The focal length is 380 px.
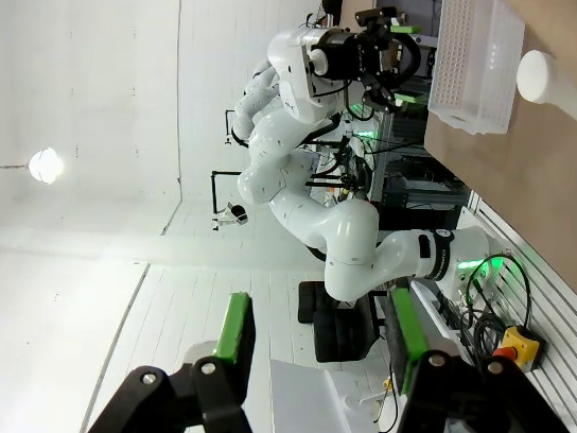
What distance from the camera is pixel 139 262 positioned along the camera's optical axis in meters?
3.361

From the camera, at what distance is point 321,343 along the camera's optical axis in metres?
2.718

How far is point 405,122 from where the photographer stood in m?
2.534

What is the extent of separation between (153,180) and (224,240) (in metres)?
1.167

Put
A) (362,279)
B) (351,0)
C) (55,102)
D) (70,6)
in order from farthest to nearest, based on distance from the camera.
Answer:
(55,102) → (70,6) → (351,0) → (362,279)

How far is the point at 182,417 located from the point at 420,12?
133.10 inches

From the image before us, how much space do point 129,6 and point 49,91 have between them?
131.9 centimetres

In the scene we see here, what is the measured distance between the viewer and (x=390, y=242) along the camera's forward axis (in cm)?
87.8

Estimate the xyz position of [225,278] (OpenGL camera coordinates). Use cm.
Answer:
(-56.2, -55.1, -335.9)

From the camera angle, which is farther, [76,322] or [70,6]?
[70,6]

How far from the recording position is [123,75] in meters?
3.636

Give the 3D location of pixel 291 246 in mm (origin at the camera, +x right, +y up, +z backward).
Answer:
(27, -314, -3990)

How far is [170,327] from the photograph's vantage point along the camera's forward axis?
2.732 m

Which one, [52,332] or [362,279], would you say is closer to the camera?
[362,279]

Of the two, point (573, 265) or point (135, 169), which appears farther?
point (135, 169)

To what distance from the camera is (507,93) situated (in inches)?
22.00

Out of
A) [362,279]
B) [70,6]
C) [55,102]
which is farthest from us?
[55,102]

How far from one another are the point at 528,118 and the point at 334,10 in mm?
2098

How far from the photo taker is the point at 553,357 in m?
0.583

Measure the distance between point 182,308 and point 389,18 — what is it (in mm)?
2863

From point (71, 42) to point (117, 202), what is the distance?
1.925m

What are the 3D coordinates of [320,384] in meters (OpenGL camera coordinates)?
(0.118, -0.636, -1.357)

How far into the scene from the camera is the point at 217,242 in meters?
3.857
